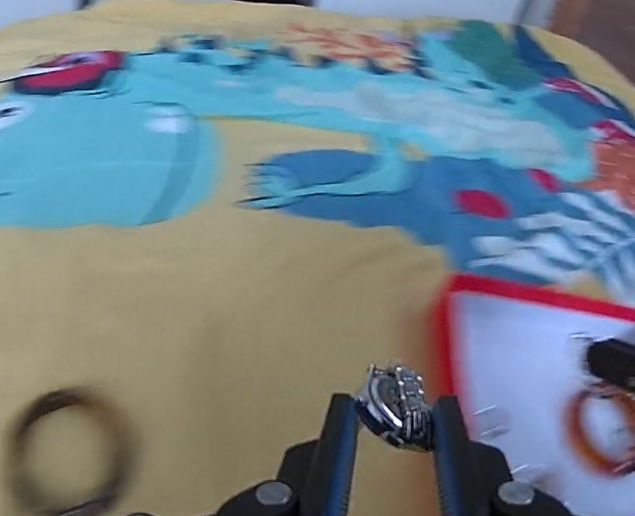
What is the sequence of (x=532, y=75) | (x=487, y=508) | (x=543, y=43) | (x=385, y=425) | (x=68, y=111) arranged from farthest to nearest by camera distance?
(x=543, y=43)
(x=532, y=75)
(x=68, y=111)
(x=385, y=425)
(x=487, y=508)

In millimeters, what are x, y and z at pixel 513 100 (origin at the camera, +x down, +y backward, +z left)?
(-301, -752, -353)

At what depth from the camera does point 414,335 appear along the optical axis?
0.302m

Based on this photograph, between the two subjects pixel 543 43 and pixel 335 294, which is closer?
pixel 335 294

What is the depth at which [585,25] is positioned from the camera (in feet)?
3.542

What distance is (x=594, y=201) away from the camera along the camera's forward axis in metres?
0.514

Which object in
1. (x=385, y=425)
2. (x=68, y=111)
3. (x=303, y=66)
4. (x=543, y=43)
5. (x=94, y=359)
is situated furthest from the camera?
(x=543, y=43)

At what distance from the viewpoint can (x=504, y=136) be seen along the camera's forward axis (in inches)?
23.97

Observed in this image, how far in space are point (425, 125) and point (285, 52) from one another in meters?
0.304

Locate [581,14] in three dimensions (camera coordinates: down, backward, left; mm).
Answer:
(-785, -1086, -776)

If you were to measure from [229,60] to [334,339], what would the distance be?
0.532 metres

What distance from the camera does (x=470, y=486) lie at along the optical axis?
0.245 ft

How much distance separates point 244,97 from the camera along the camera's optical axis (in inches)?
21.71

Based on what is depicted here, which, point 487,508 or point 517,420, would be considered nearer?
point 487,508

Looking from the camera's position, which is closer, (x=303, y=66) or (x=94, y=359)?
(x=94, y=359)

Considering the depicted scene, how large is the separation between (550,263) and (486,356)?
0.447 ft

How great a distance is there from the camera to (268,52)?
2.297ft

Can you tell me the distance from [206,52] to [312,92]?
19.5 centimetres

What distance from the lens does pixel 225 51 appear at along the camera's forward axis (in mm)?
667

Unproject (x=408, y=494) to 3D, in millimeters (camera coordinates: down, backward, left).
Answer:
(127, -217, -46)

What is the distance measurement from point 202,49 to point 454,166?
43.6 cm

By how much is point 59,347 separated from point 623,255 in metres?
0.543

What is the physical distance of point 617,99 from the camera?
708 millimetres
